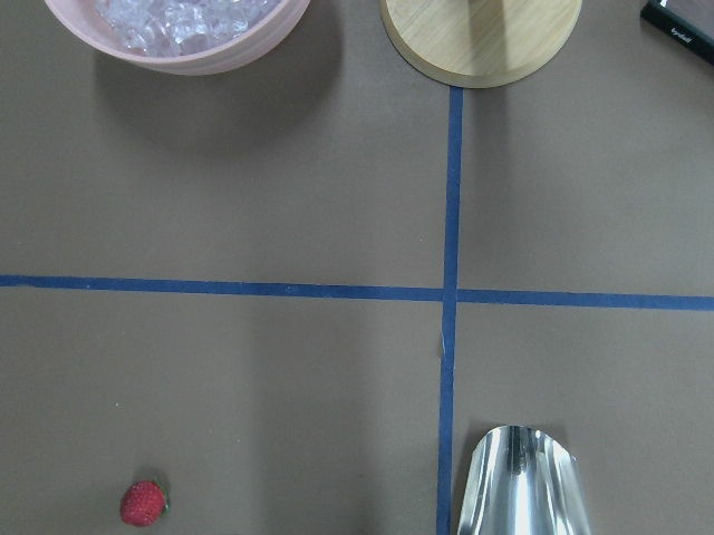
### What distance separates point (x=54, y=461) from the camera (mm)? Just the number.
414

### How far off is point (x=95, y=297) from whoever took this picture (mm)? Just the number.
415

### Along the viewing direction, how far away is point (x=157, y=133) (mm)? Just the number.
415

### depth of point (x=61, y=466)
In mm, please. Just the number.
413

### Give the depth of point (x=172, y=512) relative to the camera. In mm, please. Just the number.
403

